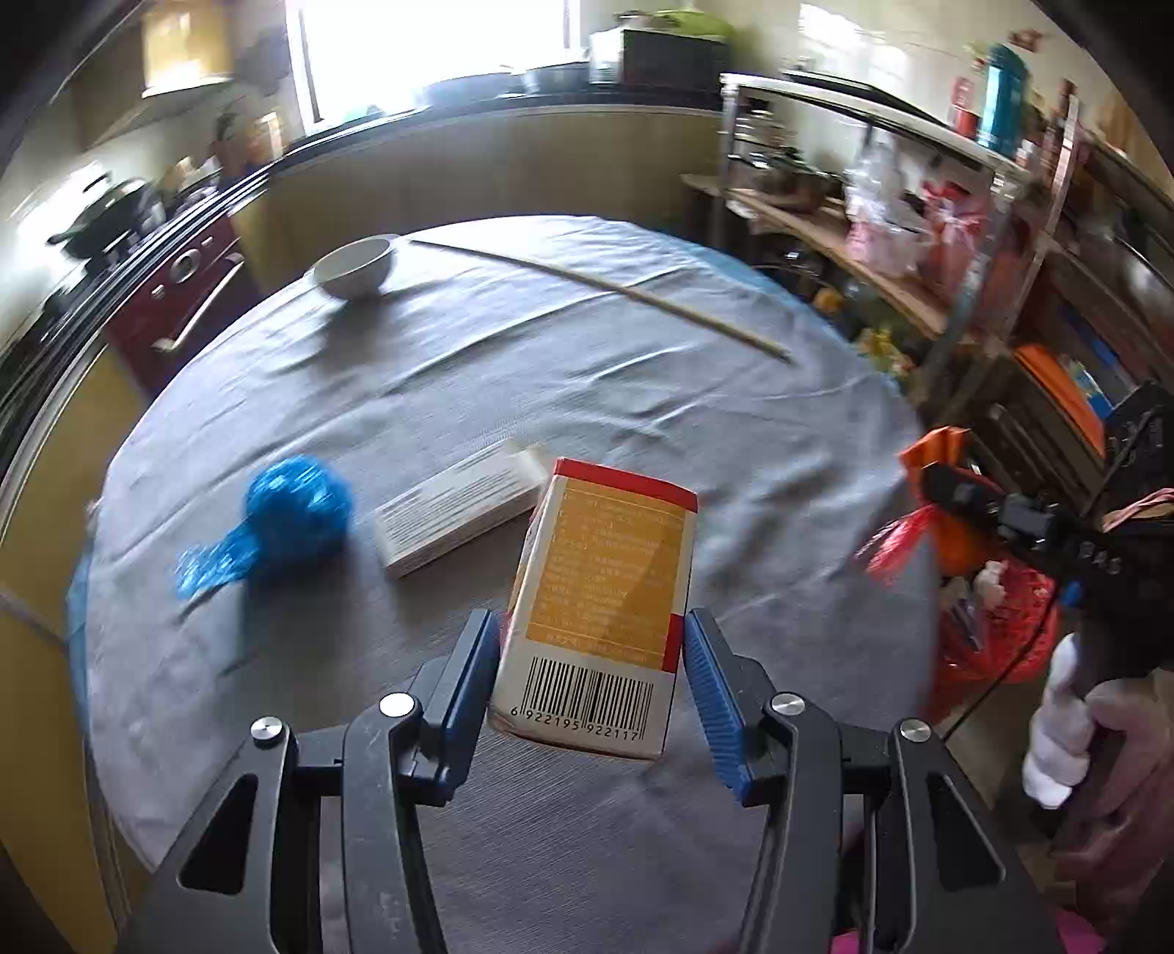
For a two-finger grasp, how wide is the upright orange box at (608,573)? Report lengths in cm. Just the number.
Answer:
4.6
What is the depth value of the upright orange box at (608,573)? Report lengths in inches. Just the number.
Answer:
4.7
